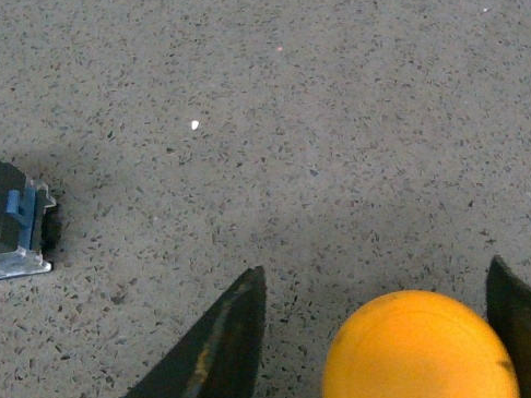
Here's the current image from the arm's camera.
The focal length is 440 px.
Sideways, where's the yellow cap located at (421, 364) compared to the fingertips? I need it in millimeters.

Close to 7 millimetres to the right.

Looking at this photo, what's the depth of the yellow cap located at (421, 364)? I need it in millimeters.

Maybe 76 millimetres.

